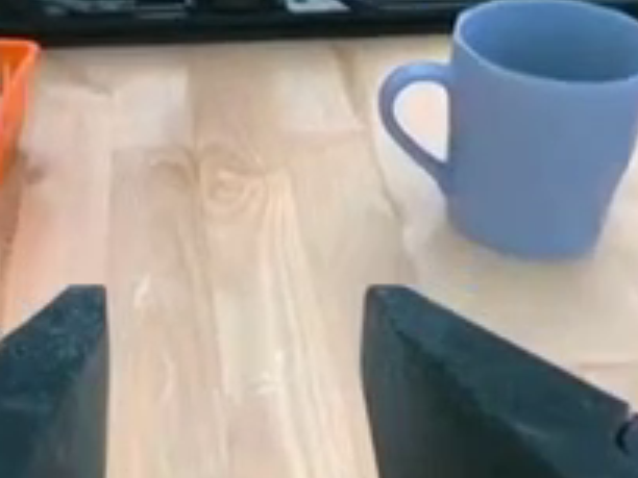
> How far back from the lens is the spot at (423,7), in inches?
26.6in
> How far off is the spot at (405,432) from whoever took this picture, in inches?
3.8in
> Is the spot at (261,14) more remote from the camera than the spot at (561,401)?
Yep
